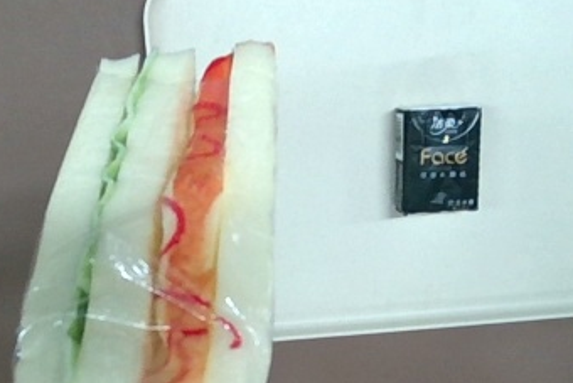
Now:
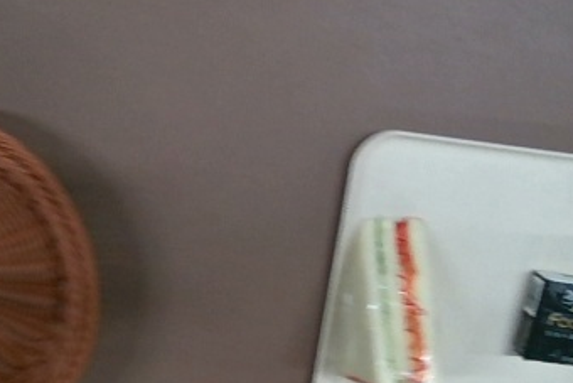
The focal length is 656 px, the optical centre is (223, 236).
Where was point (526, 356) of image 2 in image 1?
[406, 211]
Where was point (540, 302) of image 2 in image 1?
[404, 141]
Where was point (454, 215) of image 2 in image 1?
[283, 58]
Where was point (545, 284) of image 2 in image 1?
[404, 117]
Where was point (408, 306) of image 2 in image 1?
hidden
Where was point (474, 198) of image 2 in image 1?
[301, 32]
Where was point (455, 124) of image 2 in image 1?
out of view
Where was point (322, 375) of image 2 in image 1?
hidden
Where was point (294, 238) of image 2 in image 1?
hidden
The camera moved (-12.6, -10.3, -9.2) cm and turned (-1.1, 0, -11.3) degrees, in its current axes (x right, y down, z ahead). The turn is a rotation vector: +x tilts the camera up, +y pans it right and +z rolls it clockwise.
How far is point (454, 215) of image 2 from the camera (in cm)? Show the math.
In image 1: (283, 58)
Lens distortion: small
Corrected for the turn = (283, 58) rotated by (1.1, 0, 11.3) degrees = (318, 60)
Parallax in y = 60 − 215 = -155 px
Pixels from centre = 60 − 236 = -176 px
Depth = (focal length × move down − pixels from centre × move ahead) / parallax = (656 × (-10.3) − (-176) × (-9.2)) / (-155) = (-6756.8 − 1619.2) / (-155) = -8376 / (-155) = 54.0 cm
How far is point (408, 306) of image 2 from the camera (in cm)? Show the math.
In image 1: hidden, so can't triangulate
Depth ≈ 55.3 cm
